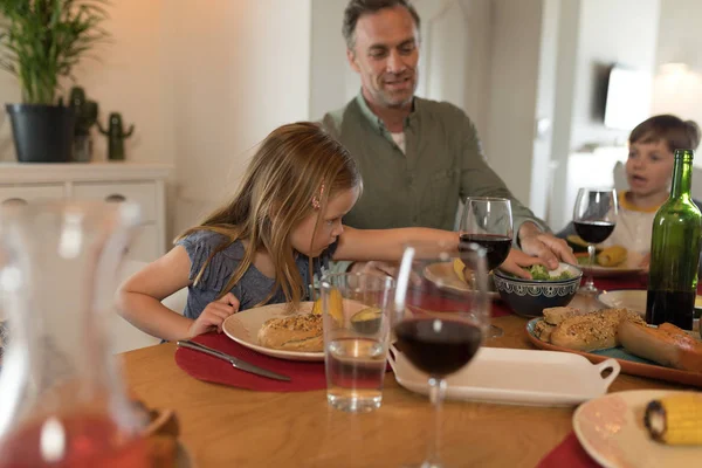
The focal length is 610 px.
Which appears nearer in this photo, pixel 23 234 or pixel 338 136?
pixel 23 234

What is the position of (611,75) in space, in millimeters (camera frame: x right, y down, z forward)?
(1883, -1147, 4410)

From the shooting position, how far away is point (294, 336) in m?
0.90

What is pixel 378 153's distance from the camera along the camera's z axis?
2234mm

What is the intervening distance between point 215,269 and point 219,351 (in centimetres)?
46

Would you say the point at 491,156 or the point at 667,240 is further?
the point at 491,156

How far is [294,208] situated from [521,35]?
283 centimetres

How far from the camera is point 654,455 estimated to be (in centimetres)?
64

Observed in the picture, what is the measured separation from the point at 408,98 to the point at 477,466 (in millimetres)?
1738

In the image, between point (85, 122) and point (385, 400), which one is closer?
point (385, 400)

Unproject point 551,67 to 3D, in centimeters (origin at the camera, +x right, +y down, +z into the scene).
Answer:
(120, -100, 366)

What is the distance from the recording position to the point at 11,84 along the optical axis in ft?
9.43

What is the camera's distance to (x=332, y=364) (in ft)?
2.45

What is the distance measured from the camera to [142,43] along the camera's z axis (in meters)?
3.31

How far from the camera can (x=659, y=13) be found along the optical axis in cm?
464

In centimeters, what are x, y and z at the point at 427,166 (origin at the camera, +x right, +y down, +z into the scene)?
(28, -25, 225)

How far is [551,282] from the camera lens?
3.76 feet

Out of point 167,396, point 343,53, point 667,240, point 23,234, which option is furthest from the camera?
point 343,53

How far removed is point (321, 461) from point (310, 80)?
2181 millimetres

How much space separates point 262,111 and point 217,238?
164 centimetres

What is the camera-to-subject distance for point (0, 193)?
2479 millimetres

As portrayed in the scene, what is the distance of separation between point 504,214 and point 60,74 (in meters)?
2.61

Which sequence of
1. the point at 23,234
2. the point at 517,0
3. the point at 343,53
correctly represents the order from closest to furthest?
the point at 23,234
the point at 343,53
the point at 517,0
